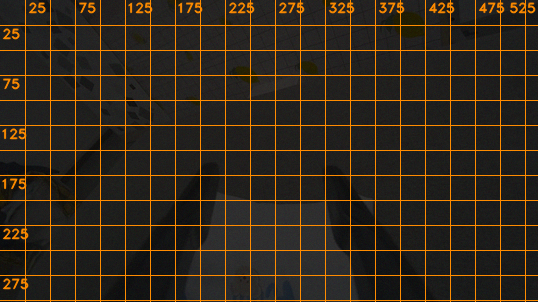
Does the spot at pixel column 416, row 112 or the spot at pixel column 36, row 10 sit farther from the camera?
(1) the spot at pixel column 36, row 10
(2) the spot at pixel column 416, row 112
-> (1) the spot at pixel column 36, row 10
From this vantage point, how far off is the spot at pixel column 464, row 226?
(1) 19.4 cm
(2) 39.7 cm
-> (1) 19.4 cm
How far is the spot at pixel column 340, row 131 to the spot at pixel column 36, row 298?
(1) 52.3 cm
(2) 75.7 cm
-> (1) 52.3 cm
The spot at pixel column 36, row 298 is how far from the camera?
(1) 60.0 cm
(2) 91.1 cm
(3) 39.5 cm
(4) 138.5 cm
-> (3) 39.5 cm
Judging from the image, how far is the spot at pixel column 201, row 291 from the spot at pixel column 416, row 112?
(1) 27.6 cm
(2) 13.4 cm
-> (1) 27.6 cm
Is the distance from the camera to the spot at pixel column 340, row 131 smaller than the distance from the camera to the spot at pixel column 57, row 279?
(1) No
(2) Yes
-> (2) Yes
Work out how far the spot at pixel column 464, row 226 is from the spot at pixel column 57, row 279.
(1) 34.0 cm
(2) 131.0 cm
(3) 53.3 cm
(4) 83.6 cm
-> (3) 53.3 cm
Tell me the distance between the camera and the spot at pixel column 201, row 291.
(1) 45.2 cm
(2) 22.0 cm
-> (2) 22.0 cm
